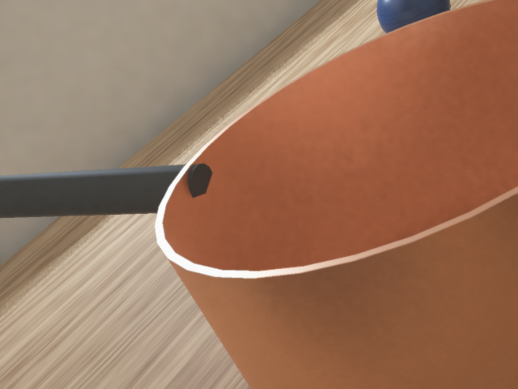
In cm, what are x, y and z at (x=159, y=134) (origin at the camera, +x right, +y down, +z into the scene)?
(-10.2, -6.1, 87.2)

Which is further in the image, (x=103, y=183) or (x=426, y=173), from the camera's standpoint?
(x=426, y=173)

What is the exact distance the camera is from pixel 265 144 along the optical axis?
40.8cm

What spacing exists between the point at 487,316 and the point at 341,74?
0.20 meters

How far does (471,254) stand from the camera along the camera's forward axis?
23.4 cm

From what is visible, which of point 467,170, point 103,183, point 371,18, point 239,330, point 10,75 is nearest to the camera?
point 239,330

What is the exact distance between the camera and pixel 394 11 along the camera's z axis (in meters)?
0.71

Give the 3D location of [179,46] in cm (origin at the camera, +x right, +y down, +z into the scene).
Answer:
(-8.7, -16.2, 92.5)

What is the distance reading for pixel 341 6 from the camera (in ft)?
3.25

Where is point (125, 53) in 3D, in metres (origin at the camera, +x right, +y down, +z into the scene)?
(-0.139, -0.145, 0.874)

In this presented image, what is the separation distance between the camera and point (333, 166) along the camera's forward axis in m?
0.43

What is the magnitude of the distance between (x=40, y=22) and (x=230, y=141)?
477 mm

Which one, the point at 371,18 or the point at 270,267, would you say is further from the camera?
the point at 371,18

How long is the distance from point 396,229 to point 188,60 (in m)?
0.54

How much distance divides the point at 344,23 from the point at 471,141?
20.39 inches

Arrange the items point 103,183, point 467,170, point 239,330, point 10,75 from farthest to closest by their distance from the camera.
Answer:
1. point 10,75
2. point 467,170
3. point 103,183
4. point 239,330

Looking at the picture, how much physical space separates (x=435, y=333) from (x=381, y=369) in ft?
0.07

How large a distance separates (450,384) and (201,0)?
2.487 ft

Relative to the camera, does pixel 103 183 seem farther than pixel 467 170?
No

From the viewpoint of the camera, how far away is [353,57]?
1.350 feet

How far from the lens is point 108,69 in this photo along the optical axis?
0.86m

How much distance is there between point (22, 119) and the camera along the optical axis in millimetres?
789

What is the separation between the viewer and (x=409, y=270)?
0.24m
